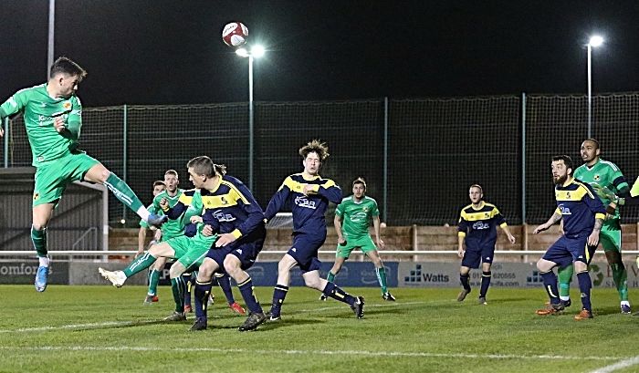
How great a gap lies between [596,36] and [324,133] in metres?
11.3

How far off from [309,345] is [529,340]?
2.12m

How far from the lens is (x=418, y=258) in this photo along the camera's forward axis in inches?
1056

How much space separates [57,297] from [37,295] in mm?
1378

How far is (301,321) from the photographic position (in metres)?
11.3

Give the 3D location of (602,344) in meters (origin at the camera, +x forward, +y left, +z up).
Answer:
(8.71, -2.57, -1.44)

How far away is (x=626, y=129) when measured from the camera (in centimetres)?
2459

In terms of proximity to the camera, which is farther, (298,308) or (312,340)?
(298,308)

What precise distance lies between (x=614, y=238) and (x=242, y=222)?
581 cm

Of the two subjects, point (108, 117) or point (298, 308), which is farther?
point (108, 117)

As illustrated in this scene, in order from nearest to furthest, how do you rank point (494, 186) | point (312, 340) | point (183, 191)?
point (312, 340), point (183, 191), point (494, 186)

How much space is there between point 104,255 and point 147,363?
821 inches

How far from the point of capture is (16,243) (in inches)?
1118

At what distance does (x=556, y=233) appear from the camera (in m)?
25.3

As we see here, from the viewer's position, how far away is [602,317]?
12266 millimetres

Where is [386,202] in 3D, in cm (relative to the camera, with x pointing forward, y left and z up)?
(2692, -189, -46)

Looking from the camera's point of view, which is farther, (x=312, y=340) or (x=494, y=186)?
(x=494, y=186)

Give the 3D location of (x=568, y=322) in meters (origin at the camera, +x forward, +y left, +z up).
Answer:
(11.41, -2.96, -1.62)

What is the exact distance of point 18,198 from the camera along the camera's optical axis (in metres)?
28.6

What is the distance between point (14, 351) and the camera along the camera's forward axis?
26.2 feet

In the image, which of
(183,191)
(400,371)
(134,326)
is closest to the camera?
(400,371)

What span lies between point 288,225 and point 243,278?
63.3ft

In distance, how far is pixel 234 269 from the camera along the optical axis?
993 cm
